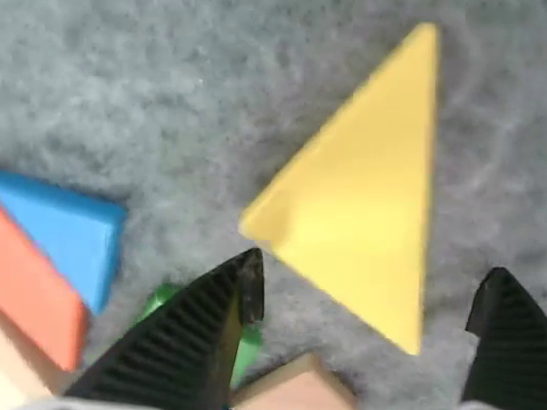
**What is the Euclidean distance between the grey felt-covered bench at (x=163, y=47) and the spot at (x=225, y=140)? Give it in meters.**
Around 0.027 m, point to point.

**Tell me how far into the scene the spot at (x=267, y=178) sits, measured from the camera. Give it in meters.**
It's 0.125 m away.

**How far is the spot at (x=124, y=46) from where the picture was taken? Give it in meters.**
Roughly 0.113 m from the viewpoint.

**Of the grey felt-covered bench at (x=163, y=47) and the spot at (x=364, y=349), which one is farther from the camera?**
It's the spot at (x=364, y=349).

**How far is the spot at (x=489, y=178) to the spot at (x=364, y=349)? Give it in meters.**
They're about 0.068 m apart.

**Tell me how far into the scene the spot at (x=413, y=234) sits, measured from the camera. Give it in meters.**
Looks like 0.120 m.

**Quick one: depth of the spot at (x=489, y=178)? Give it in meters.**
0.120 m, roughly.

